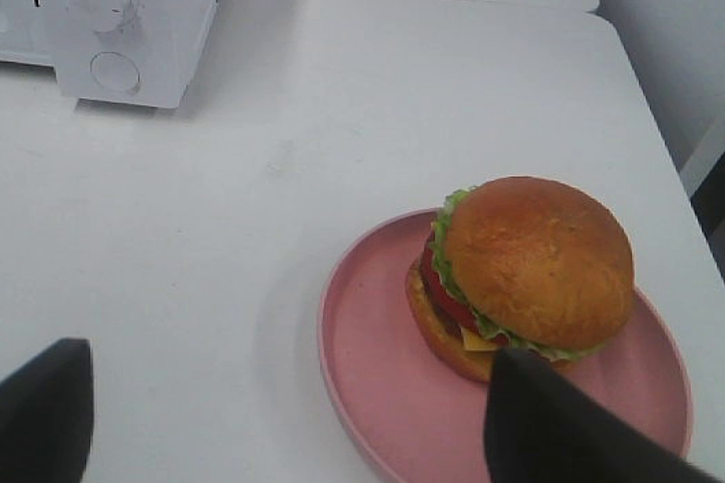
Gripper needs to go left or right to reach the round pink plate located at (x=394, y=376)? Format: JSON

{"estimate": "right"}

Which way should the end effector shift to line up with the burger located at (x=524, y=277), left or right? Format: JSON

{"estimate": "right"}

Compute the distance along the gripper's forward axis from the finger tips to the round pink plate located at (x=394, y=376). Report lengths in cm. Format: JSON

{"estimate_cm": 22.3}

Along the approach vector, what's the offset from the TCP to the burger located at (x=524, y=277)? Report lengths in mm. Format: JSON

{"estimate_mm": 201}

